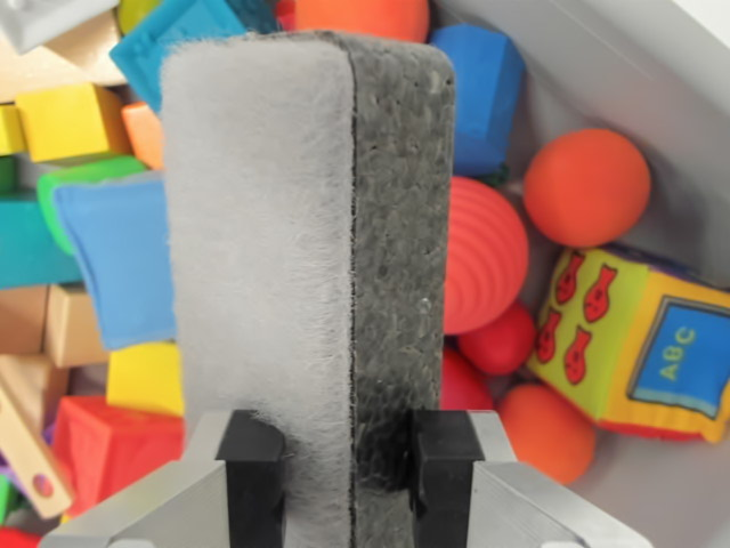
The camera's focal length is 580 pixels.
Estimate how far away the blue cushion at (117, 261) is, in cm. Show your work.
Actual size ≈ 7.8 cm
Edge pixels: (107, 183), (129, 345)
Size in pixels = sqrt((129 - 107)^2 + (345 - 183)^2) = 163 px
Distance = focal length * actual size / size in pixels = 580 * 7.8 / 163 = 27.8 cm
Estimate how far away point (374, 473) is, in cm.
13.7
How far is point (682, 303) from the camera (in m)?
0.27
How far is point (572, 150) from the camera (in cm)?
28.3
